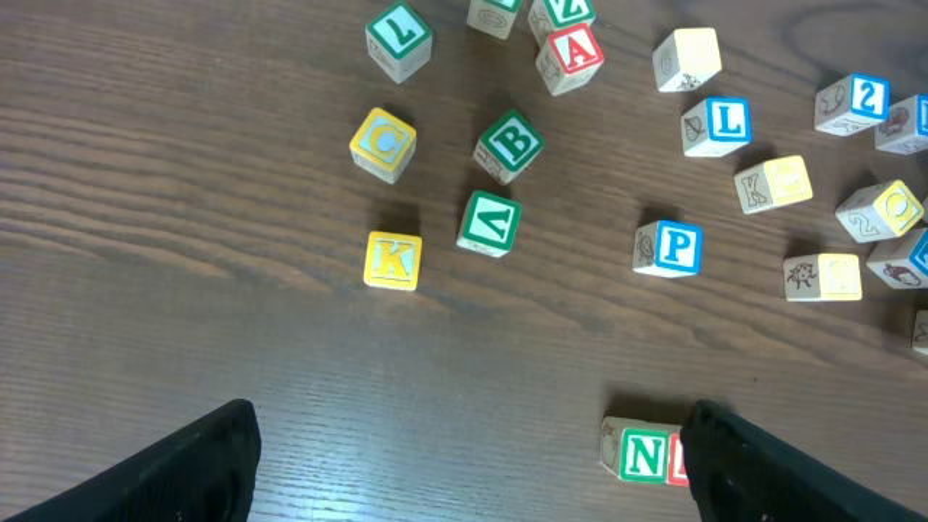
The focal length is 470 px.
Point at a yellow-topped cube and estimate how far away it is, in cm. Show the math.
Pixel: (395, 248)
Endpoints: (366, 257), (419, 264)
Size in the image = sqrt((419 - 366)^2 + (264 - 257)^2) = 53 px
Actual size ≈ 3.0 cm
Depth = focal length * actual size / size in the image = 470 * 3.0 / 53 = 26.6 cm
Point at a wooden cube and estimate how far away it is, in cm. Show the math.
Pixel: (688, 57)
Endpoints: (684, 29), (689, 91)
Size in the image = sqrt((689 - 684)^2 + (91 - 29)^2) = 62 px
Actual size ≈ 4.1 cm
Depth = focal length * actual size / size in the image = 470 * 4.1 / 62 = 31.1 cm
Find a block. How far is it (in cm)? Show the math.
Pixel: (851, 102)
Endpoints: (852, 74), (852, 134)
Size in the image = 134 - 74 = 60 px
Actual size ≈ 4.2 cm
Depth = focal length * actual size / size in the image = 470 * 4.2 / 60 = 32.9 cm
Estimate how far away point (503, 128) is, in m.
0.28
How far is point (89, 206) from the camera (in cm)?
27.8
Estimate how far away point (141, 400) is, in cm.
27.0
